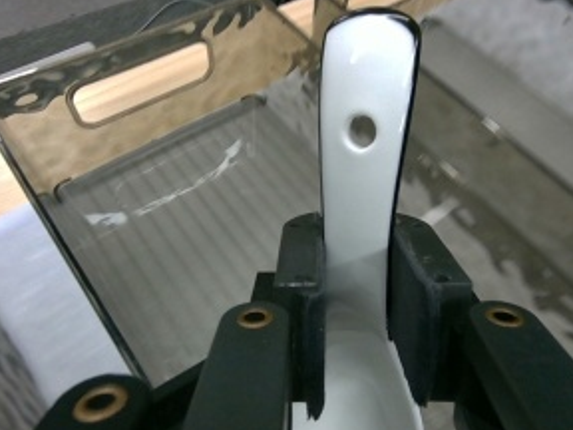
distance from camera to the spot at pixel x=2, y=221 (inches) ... 9.9
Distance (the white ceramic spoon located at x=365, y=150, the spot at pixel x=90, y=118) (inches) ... 8.3
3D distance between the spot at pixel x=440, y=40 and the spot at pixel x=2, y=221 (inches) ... 13.6
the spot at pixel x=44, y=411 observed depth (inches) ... 7.6
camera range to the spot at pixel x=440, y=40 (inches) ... 14.3
